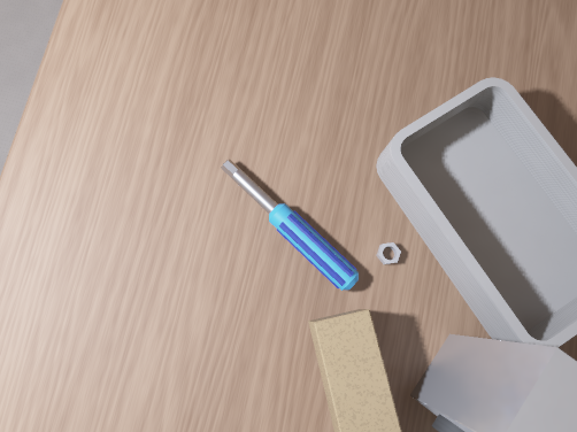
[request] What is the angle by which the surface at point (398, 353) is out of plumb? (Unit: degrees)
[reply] 90 deg
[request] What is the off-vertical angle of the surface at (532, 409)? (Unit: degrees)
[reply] 90 deg
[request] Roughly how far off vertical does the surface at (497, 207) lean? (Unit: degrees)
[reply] 90 deg
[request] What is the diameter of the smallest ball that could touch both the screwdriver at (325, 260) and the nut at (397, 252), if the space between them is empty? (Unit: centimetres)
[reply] 1.7 cm
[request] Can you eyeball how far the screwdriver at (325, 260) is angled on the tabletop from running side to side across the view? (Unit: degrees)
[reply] 43 deg
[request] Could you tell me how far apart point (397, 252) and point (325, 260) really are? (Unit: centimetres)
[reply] 4.8 cm
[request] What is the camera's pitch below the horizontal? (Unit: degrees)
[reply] 80 deg
